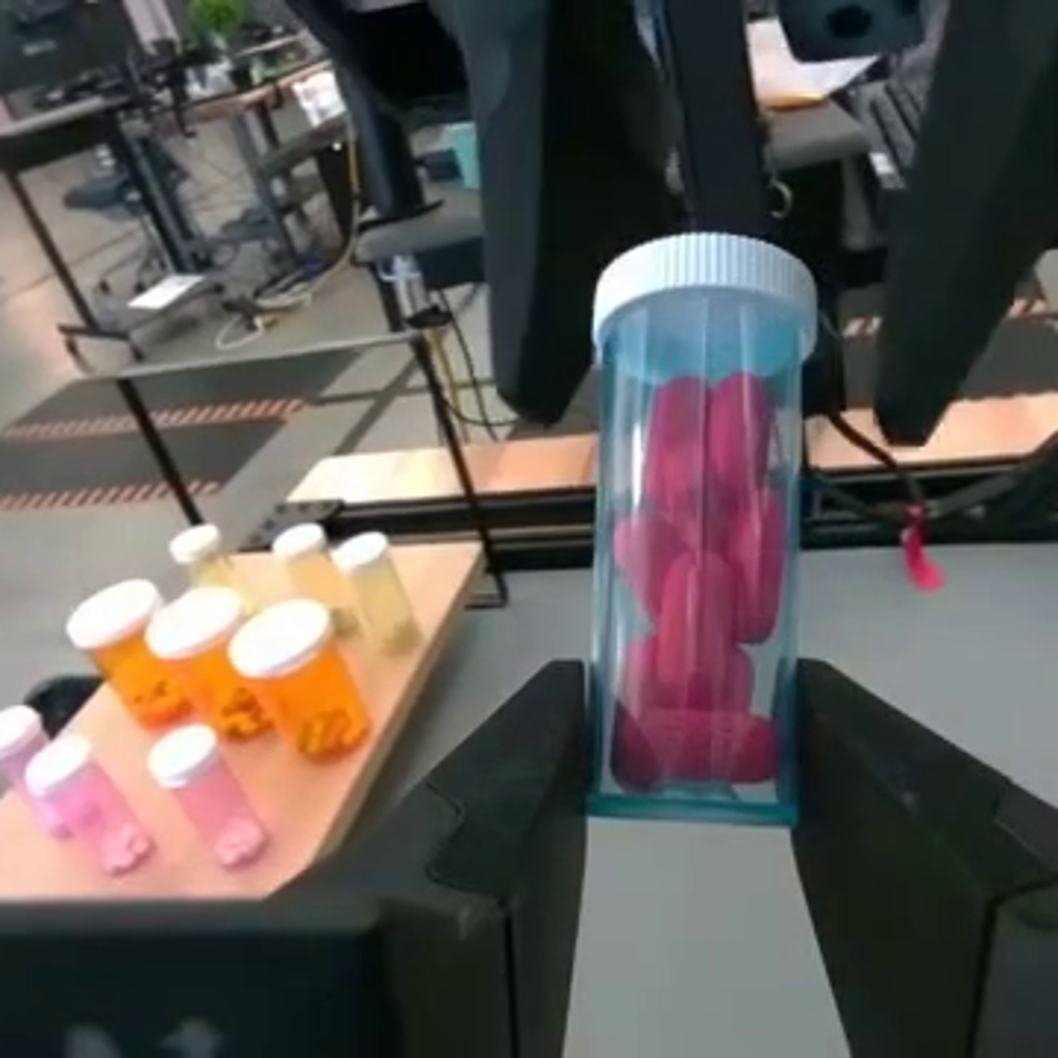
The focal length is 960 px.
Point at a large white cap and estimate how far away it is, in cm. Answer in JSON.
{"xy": [110, 615], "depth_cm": 47.2}
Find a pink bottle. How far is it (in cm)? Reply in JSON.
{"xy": [189, 768], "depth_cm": 37.5}
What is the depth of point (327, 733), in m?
0.448
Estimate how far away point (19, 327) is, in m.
4.727
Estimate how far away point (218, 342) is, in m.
3.796
